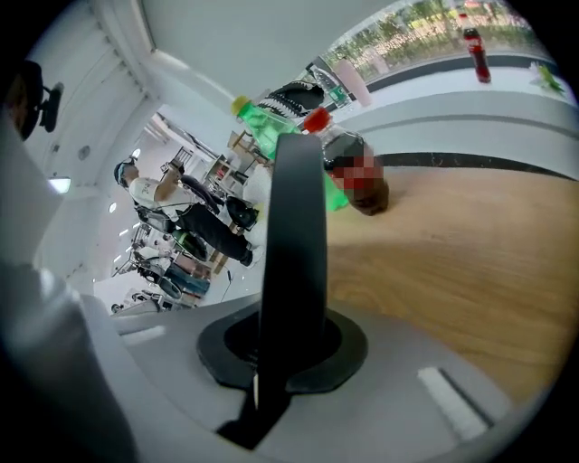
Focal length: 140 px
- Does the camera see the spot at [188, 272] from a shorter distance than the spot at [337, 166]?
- Nope.
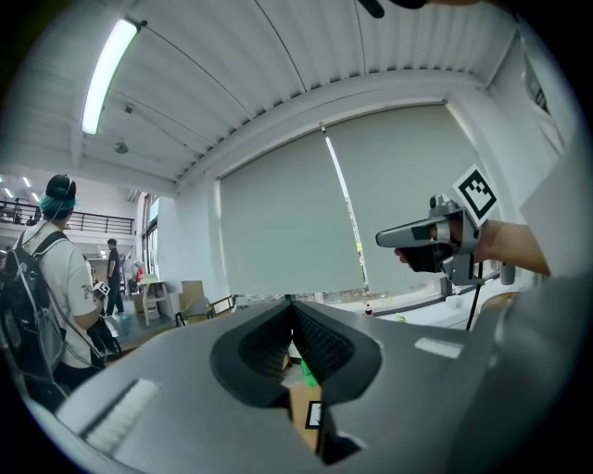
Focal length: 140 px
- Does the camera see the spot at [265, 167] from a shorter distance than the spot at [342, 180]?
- Nope.
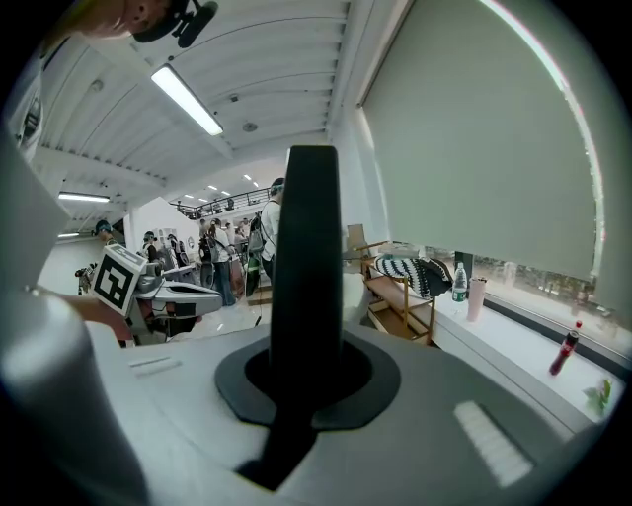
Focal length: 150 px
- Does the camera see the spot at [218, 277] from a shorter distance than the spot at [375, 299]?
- Nope.
